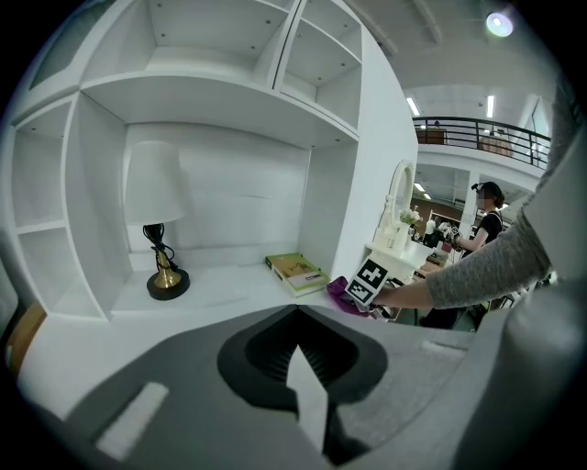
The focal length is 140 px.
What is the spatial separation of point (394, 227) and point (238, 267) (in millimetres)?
1391

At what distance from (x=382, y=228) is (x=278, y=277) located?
1082 millimetres

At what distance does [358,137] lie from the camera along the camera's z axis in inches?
13.67

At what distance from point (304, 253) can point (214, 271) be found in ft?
1.245

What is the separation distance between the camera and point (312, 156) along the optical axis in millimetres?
534

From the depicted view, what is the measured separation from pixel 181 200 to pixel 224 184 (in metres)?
0.190

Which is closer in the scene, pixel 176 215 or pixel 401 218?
pixel 176 215

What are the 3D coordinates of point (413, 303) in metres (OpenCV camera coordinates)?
(0.236, 0.135, 0.213)

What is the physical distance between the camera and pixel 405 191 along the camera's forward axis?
1341mm

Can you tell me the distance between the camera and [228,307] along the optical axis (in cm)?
32.9

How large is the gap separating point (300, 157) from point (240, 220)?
359 mm

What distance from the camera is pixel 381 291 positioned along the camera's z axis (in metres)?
0.268

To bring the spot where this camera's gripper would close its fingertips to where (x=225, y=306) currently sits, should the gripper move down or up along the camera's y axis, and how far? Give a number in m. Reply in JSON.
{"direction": "down", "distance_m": 0.135}

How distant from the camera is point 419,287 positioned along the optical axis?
8.33 inches

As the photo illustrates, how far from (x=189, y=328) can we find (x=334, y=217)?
0.522m

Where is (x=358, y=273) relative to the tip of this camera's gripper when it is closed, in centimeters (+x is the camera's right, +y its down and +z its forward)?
(12.6, 2.6, 16.8)

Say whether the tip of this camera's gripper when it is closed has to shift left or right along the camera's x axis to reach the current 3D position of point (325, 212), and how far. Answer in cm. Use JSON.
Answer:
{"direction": "right", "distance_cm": 10.1}

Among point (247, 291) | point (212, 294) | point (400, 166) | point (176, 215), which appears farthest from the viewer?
point (400, 166)

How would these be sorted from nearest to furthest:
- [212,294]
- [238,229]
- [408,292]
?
[408,292], [212,294], [238,229]

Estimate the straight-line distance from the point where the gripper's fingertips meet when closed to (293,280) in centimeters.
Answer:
35.8

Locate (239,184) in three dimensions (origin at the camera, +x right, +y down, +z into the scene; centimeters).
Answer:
(-19.9, -18.6, 45.7)

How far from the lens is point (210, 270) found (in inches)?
17.47

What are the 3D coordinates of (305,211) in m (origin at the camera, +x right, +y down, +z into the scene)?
(0.044, -0.108, 0.598)

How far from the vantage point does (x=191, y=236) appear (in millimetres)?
420

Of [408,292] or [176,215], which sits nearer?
[408,292]

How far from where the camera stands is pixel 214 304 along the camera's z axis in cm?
31.8

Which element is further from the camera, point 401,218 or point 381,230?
point 381,230
